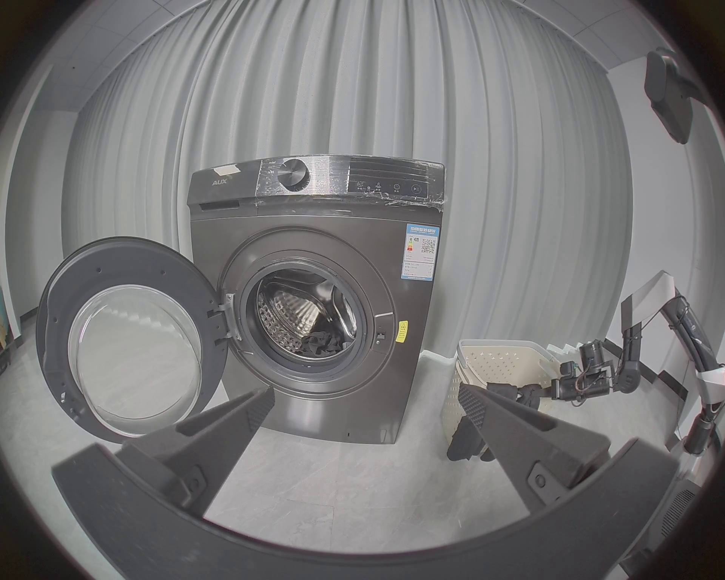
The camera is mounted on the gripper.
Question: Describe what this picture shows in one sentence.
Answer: A dark front-loading washing machine stands with its door open in front of a pale curtain, while a robot arm on the right reaches toward a light-coloured basket with dark cloth in it.

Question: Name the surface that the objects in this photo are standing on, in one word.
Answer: Floor

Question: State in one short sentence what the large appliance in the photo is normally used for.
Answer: It is used for washing clothes.

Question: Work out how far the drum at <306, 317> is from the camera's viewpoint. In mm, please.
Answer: 533 millimeters from the camera.

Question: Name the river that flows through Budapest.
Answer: The Danube

